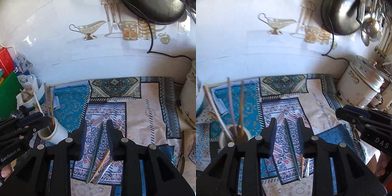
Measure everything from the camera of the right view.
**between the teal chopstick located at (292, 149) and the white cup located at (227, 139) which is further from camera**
The teal chopstick

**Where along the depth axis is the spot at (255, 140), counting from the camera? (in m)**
Approximately 0.072 metres

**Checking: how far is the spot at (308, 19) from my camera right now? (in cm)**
Approximately 24.8 centimetres

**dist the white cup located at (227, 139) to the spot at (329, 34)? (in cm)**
Approximately 53.6 centimetres

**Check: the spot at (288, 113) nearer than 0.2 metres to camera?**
No

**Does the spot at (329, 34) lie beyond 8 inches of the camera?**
Yes

